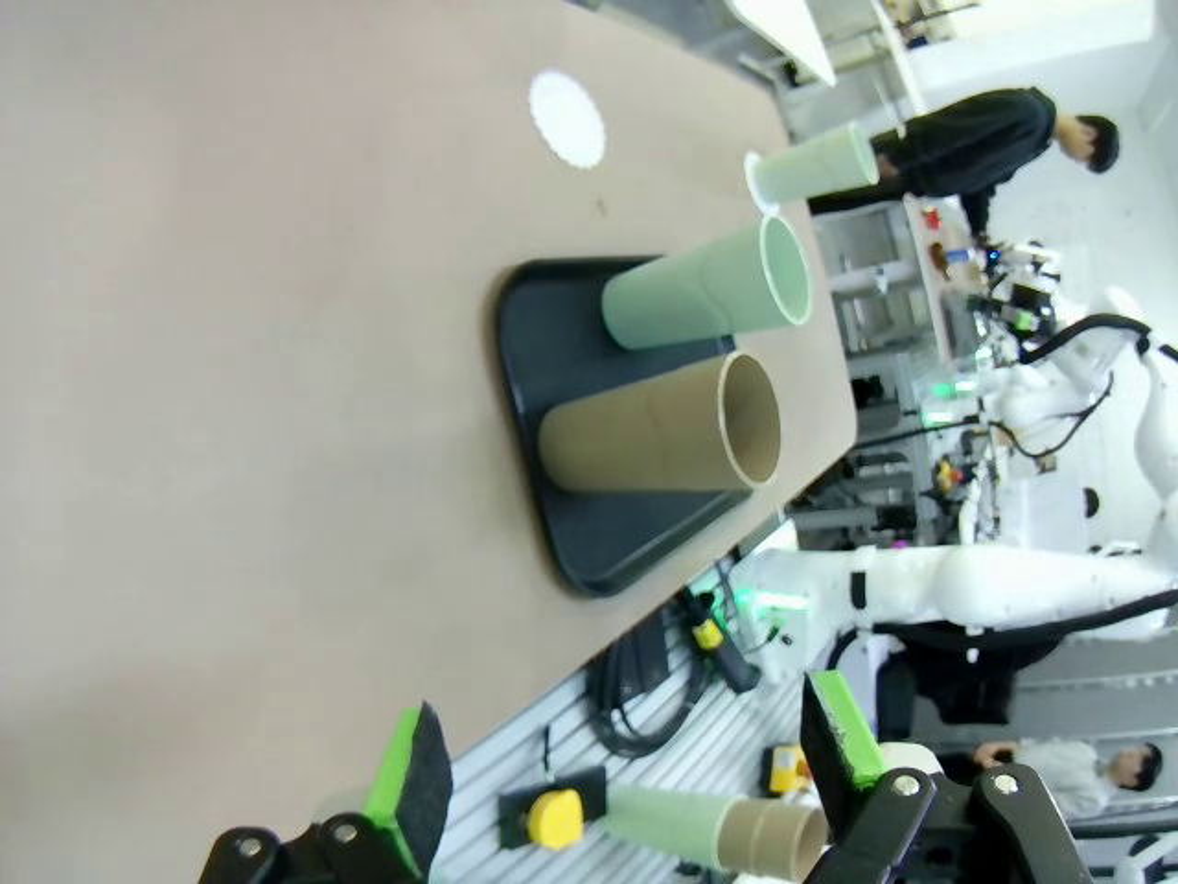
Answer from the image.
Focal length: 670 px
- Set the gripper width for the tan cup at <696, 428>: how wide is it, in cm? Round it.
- 7 cm.
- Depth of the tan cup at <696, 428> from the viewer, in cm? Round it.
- 38 cm.
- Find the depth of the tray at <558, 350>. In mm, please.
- 515 mm.
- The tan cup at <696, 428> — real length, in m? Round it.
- 0.17 m.
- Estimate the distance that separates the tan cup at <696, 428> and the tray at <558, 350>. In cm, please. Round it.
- 17 cm.
